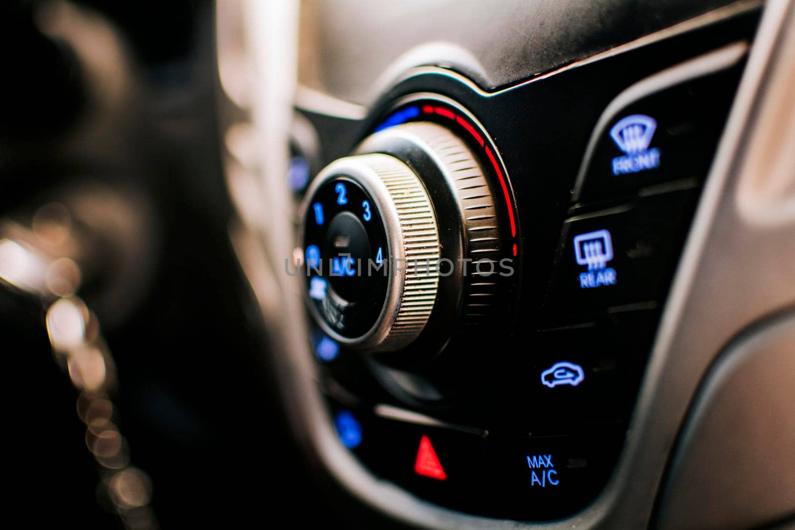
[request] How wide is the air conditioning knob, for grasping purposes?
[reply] about 5.5 cm
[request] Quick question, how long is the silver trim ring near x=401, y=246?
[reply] about 4.4 cm
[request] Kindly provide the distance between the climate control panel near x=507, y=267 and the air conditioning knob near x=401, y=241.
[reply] about 2.7 cm
